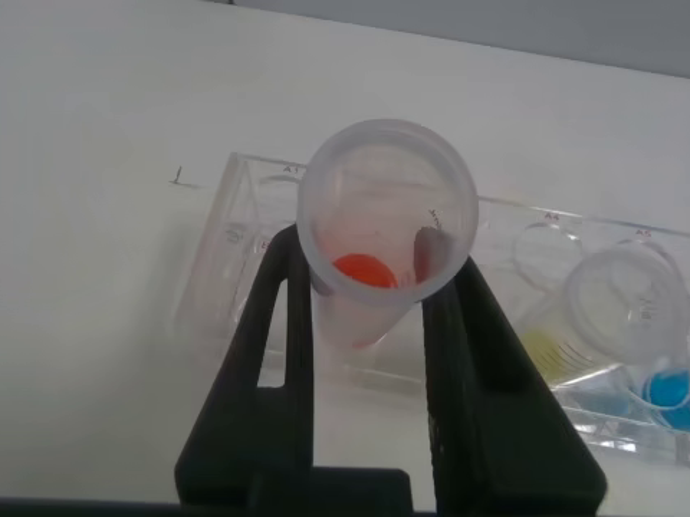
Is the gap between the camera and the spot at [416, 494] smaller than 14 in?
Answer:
yes
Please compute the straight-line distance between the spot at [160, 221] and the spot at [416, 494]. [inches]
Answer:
Somewhere around 7.8 in.
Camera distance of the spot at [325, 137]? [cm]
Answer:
30.1 cm or so.
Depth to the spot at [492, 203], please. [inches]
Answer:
Around 11.2 in.
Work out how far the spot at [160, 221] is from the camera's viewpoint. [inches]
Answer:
It's about 10.5 in away.
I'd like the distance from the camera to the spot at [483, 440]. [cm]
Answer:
The spot at [483, 440] sits about 7.3 cm away.
